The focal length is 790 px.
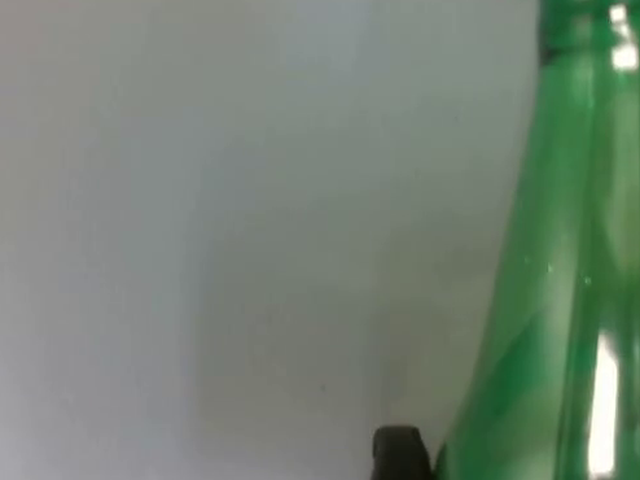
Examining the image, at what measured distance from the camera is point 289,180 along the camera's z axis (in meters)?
0.12

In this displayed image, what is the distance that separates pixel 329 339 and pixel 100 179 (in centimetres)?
4.2

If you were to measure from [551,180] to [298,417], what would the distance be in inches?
2.10

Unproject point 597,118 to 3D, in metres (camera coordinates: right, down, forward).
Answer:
(0.041, -0.018, 0.120)

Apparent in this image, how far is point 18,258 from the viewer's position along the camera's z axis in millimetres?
114

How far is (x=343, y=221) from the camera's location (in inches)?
4.74

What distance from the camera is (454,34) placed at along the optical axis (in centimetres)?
11.6

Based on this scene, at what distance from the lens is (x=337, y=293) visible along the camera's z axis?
0.400 feet

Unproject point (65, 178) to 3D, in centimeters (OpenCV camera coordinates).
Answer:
(-3.6, -0.9, 11.3)

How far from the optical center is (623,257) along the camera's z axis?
0.402 ft

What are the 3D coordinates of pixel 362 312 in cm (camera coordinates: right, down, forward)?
(0.7, 1.1, 12.3)

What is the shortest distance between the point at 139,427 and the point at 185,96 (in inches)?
1.99

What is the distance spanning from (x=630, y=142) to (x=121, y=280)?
78 mm

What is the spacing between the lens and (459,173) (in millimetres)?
121

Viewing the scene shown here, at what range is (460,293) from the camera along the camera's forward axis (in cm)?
12.4

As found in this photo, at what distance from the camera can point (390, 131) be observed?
0.12 metres

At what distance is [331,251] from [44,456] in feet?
0.17

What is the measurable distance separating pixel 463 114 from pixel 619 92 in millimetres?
23
